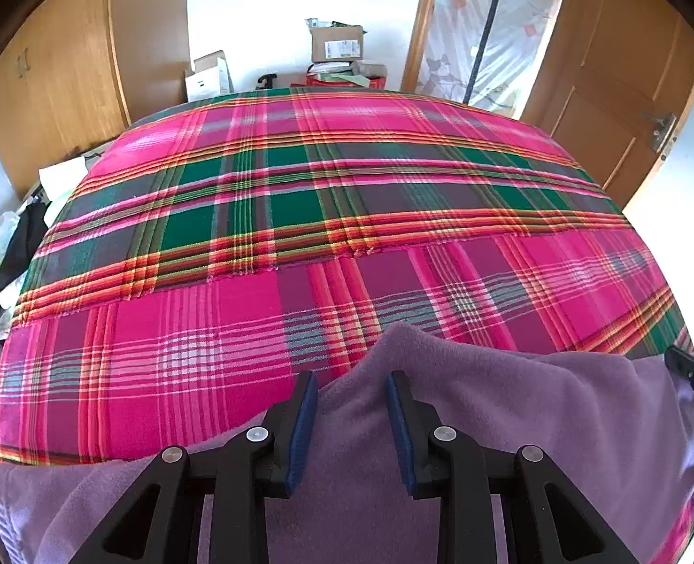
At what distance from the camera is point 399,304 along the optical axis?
0.158m

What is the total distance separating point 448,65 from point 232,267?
5.245 feet

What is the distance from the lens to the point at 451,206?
21.5cm

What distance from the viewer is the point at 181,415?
111 millimetres

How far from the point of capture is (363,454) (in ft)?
0.355

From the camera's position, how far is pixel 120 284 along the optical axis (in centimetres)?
14.9

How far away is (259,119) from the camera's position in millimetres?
286

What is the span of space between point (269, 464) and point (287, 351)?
0.234 feet

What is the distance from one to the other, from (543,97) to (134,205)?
1963mm

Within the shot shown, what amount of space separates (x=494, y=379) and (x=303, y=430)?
106 millimetres

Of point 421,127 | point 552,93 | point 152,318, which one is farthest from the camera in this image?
point 552,93

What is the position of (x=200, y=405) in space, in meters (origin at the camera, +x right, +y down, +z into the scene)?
(-0.070, 0.057, 0.116)

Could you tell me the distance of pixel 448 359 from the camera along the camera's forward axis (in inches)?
5.36

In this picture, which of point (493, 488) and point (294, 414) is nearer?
point (493, 488)

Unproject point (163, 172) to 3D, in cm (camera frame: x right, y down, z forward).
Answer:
(-17.2, -10.7, 22.0)

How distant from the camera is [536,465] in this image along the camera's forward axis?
0.056 m

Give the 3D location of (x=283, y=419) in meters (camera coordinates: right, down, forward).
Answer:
(-0.021, 0.044, 0.085)

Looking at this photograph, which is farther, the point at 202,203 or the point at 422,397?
the point at 202,203

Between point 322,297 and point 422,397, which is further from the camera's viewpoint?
point 322,297

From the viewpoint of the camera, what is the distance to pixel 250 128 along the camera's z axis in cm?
27.1

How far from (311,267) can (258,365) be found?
64 millimetres

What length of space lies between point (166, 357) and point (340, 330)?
0.094 meters

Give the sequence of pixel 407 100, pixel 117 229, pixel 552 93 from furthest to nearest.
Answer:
pixel 552 93 → pixel 407 100 → pixel 117 229
